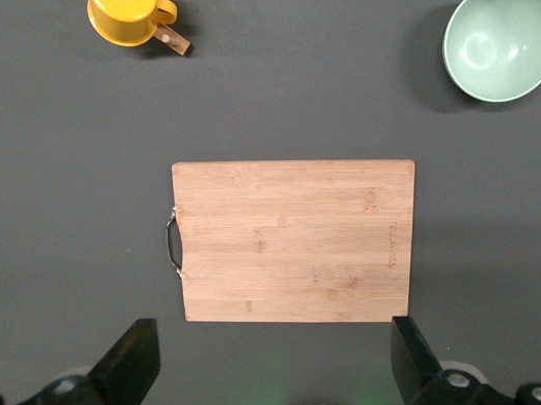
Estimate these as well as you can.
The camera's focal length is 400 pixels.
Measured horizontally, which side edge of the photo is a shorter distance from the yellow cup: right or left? left
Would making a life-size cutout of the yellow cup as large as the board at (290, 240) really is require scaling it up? yes
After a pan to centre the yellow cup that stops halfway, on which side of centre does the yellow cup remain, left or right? left
